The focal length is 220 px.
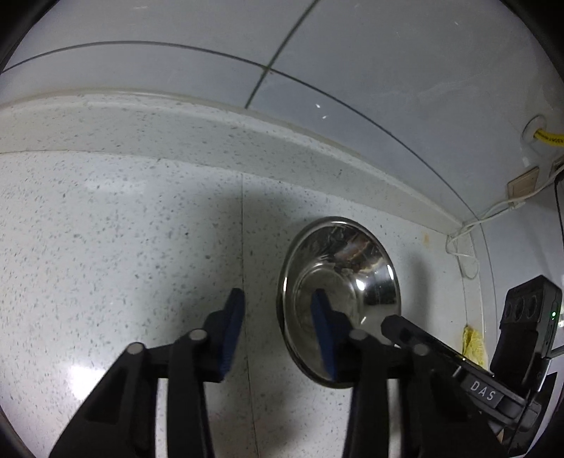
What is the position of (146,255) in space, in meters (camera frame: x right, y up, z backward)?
(-0.079, -0.011, -0.111)

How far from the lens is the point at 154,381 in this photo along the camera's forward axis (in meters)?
0.062

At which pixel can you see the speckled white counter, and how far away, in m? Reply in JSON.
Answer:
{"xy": [123, 247], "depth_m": 0.105}

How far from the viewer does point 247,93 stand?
0.103 metres

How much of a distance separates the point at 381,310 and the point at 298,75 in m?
0.172

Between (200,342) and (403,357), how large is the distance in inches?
3.12

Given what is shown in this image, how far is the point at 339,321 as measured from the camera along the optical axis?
0.087m

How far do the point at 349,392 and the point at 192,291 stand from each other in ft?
0.499

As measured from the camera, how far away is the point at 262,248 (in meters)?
0.151

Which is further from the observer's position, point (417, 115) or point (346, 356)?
point (417, 115)

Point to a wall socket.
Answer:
(523, 187)

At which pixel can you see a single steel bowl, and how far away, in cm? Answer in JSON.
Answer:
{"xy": [353, 275], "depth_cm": 16.5}

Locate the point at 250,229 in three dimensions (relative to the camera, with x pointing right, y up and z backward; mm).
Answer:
(-21, 4, -151)

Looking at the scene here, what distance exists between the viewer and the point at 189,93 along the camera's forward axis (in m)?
0.095

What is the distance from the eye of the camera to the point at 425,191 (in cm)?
22.2

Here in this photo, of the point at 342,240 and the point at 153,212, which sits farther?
the point at 342,240

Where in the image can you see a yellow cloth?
(474, 344)

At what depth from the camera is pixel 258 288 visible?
0.460ft

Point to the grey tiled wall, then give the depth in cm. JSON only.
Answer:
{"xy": [353, 88], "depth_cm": 10.2}

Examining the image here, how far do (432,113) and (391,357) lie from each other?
16.0 centimetres

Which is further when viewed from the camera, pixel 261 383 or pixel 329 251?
pixel 329 251

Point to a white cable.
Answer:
[469,226]

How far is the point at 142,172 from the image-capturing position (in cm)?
12.2
